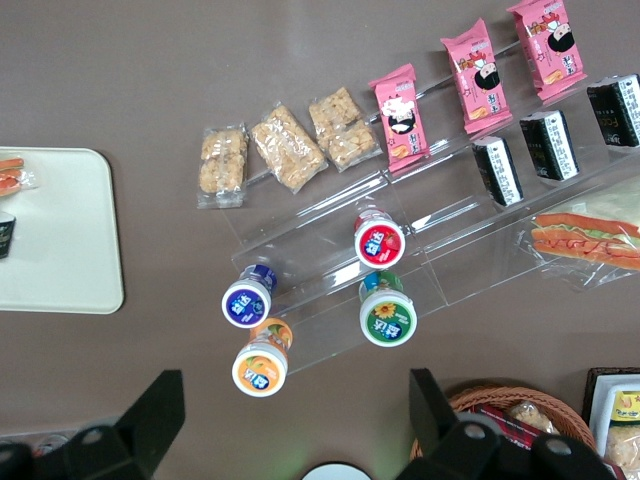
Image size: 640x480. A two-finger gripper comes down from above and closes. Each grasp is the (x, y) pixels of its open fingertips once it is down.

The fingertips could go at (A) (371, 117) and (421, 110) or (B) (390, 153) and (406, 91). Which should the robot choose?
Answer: A

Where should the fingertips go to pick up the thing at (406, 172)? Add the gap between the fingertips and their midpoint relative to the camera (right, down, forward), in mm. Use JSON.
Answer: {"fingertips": [[373, 129], [423, 116]], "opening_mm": 68, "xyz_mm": [99, -158, 516]}

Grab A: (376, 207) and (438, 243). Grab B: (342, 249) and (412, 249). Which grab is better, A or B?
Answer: B

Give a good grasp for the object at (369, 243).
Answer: [[347, 249], [408, 226]]

